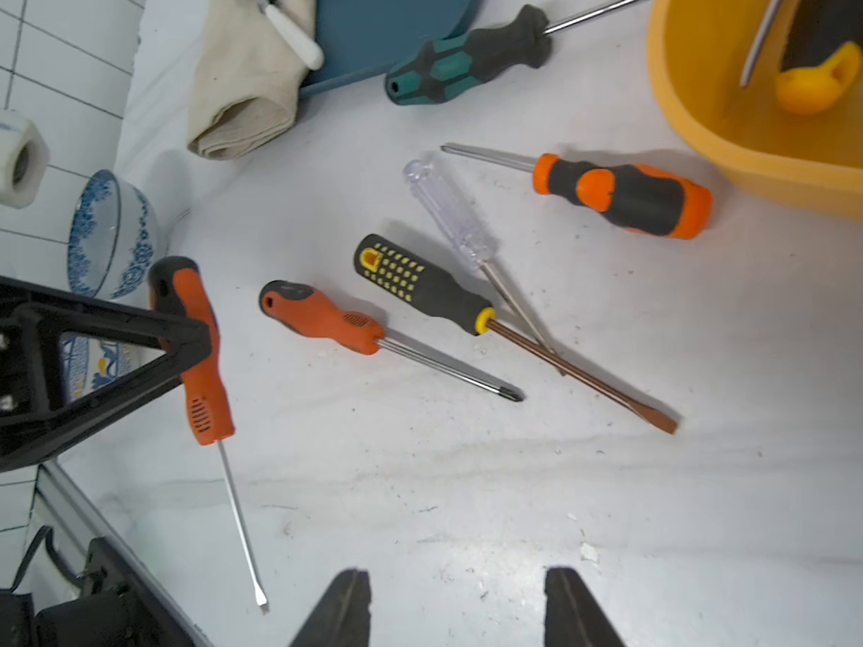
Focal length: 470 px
Input: If depth keying removed only the more distant of the tools at <837, 10> and the loose screwdrivers at <434, 290>, would the loose screwdrivers at <434, 290> stay in the picture?
Output: No.
Input: In OpenGL-style texture coordinates with v = 0 at the bottom of the image, which has the smaller v, the tools at <837, 10> or the loose screwdrivers at <434, 290>?
Output: The loose screwdrivers.
Input: Of the two sideways gaps around the tools at <837, 10>, is the gap to the left border the smaller one?
Output: No.
Input: Reading the image line by line, starting at the top like a page of text, which of the loose screwdrivers at <434, 290> or the tools at <837, 10> comes earlier?
Output: The tools.
Input: Suppose someone exchanges the positions of the tools at <837, 10> and the loose screwdrivers at <434, 290>; where would the loose screwdrivers at <434, 290> sit relative to the tools at <837, 10> in the photo, right or left?
Output: Right.
